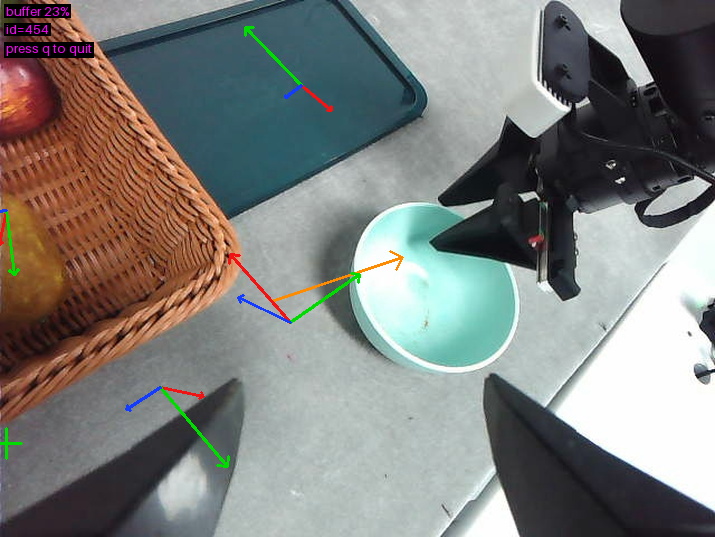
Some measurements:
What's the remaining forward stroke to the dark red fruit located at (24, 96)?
Estimated 195 mm.

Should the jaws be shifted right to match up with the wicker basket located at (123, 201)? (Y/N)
N.

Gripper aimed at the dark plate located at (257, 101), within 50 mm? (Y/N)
N.

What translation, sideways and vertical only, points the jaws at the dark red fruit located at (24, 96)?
The move is 192 mm left and 62 mm up.

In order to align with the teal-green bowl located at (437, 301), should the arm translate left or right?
Right, no doubt.

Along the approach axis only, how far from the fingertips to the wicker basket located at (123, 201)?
206 mm more.

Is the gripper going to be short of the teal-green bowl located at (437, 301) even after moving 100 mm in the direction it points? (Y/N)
Y.

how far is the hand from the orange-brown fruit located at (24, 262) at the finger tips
Around 212 mm, I'd say.

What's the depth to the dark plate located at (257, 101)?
The depth is 408 mm.

